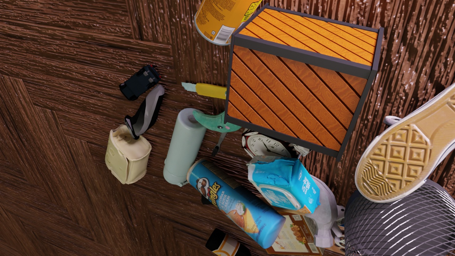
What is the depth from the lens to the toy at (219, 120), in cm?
62.3
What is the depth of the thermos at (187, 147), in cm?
72.7
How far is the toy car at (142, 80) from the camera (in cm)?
68.5
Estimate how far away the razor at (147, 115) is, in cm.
71.4
